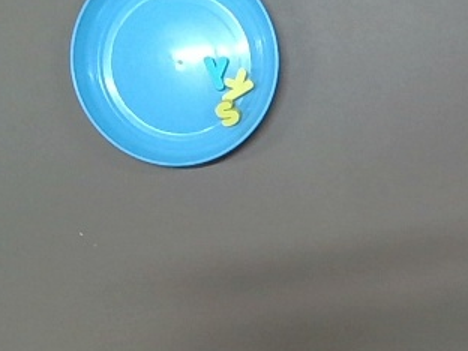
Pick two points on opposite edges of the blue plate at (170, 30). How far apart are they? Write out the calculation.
Actual size ≈ 19.8 cm
Opposite edges: (71, 60), (278, 60)
Apparent size = 278 - 71 = 207 px
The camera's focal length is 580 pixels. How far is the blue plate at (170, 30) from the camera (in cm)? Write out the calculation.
Distance = focal length × actual size / apparent size = 580 × 19.8 / 207 = 55.5 cm
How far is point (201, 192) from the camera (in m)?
0.585
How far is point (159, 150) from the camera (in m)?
0.567
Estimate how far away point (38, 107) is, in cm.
58.1
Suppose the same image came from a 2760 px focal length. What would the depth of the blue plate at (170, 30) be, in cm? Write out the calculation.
Distance = focal length × actual size / apparent size = 2760 × 19.8 / 207 = 264.0 cm
